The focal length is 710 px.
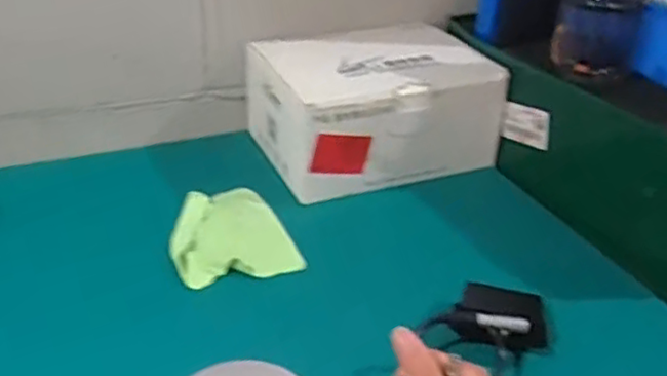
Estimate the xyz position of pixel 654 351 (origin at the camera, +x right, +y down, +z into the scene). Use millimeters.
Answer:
(301, 154, 664)

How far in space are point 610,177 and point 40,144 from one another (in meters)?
0.67

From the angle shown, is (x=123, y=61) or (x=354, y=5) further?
(x=354, y=5)

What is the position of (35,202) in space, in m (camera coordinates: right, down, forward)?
(-0.334, 0.017, 0.792)

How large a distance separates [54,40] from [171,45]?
13.5cm

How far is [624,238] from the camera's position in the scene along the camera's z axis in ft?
2.58

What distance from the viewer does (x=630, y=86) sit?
814 mm

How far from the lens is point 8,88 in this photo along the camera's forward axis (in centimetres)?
82.7

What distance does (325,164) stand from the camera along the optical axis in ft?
2.57

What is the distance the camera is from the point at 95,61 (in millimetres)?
849

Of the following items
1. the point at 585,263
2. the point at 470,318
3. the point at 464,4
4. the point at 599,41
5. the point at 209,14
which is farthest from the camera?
the point at 464,4

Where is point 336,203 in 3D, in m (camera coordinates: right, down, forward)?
(0.003, 0.018, 0.809)

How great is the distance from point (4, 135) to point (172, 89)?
206mm

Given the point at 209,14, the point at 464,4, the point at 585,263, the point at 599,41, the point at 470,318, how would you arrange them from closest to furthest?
1. the point at 470,318
2. the point at 585,263
3. the point at 599,41
4. the point at 209,14
5. the point at 464,4

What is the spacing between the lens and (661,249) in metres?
0.75

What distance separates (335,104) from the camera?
0.76m

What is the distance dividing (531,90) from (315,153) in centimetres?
26.6

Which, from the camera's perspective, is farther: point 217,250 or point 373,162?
point 373,162

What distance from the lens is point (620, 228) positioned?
0.78 metres

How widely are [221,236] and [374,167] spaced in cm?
19.8

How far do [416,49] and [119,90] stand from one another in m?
0.37

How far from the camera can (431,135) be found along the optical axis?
0.84 meters

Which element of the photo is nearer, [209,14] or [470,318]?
[470,318]
